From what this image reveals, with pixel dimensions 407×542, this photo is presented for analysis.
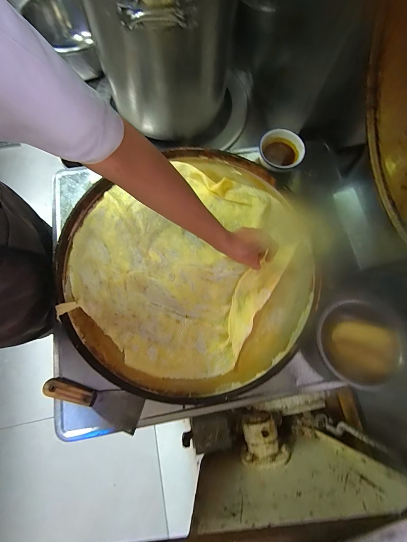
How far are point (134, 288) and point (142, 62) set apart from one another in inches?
23.36

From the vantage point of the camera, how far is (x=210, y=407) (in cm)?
45.5

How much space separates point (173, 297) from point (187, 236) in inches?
5.37

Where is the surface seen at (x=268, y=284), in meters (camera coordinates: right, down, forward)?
(0.131, 0.027, 0.482)

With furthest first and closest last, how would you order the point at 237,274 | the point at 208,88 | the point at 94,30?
the point at 208,88
the point at 94,30
the point at 237,274

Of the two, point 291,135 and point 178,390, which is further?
point 291,135

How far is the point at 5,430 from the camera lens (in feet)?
3.66

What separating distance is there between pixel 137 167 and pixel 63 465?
1.42m

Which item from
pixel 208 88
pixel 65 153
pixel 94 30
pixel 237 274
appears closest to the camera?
pixel 65 153

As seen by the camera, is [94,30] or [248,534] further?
[94,30]

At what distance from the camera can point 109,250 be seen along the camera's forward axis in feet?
1.66

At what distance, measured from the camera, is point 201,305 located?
0.47m

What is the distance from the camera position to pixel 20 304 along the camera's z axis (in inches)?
18.66

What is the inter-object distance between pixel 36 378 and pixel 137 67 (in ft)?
4.28

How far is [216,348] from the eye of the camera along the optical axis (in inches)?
17.88

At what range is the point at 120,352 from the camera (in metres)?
0.45

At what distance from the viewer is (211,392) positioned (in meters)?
0.44

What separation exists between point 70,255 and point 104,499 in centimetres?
112.6

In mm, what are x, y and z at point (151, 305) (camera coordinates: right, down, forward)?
(-104, 68, 473)

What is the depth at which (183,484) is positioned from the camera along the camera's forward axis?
3.341 feet

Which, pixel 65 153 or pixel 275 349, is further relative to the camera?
pixel 275 349

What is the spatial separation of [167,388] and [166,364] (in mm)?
42

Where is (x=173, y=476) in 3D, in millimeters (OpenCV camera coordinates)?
(-130, 907, 1048)
